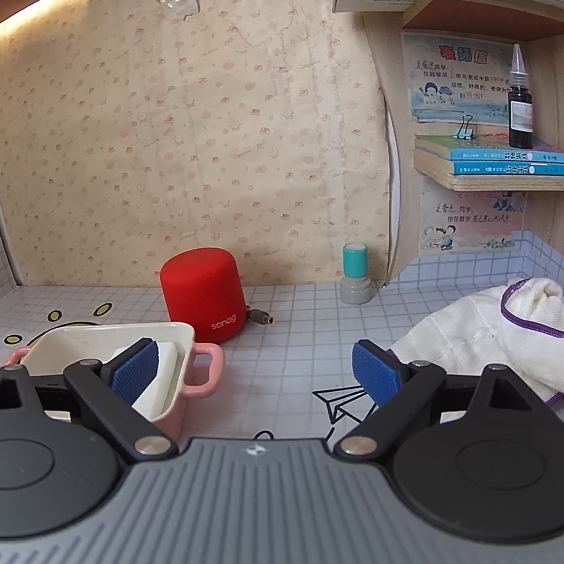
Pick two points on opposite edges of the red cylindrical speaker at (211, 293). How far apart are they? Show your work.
Actual span ≈ 7.3 cm
Edges: (166, 304), (241, 287)
Apparent span = √((241 − 166)² + (304 − 287)²) = 77 px
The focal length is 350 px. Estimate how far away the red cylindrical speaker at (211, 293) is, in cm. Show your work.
Distance = focal length × actual span / apparent span = 350 × 7.3 / 77 = 33.2 cm
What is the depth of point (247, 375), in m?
0.288
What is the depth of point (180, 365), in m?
0.274
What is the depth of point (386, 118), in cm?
32.9
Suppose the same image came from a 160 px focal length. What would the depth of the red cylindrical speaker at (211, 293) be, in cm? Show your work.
Distance = focal length × actual span / apparent span = 160 × 7.3 / 77 = 15.2 cm
